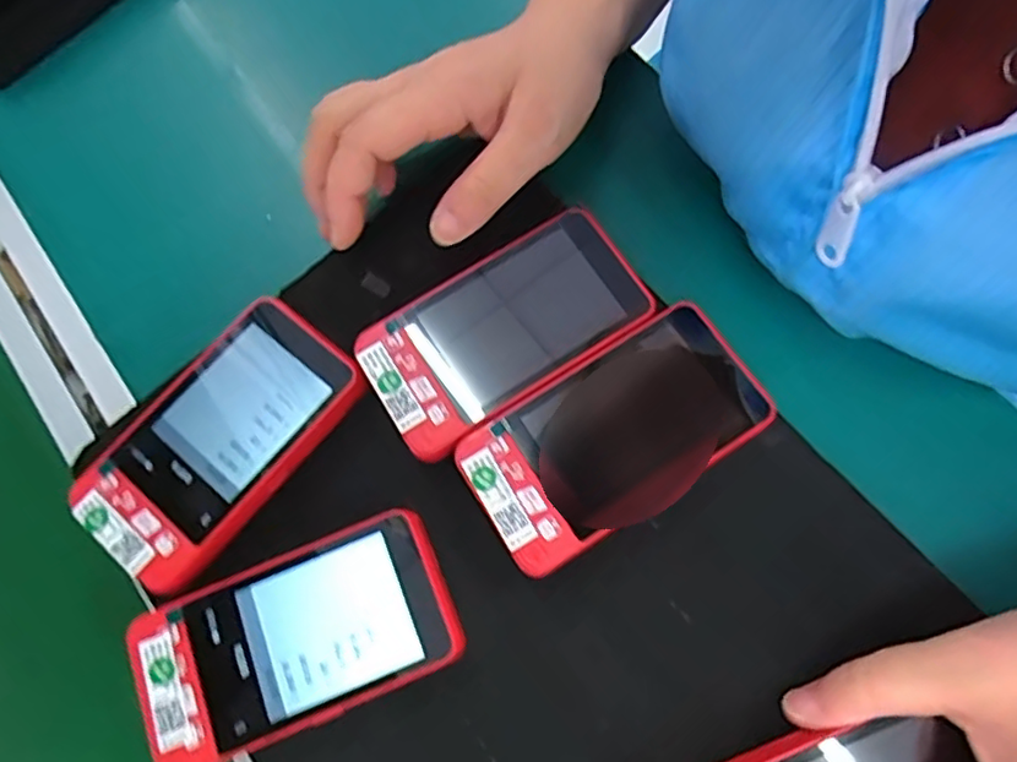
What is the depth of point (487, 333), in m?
0.285
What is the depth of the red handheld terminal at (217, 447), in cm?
29.1
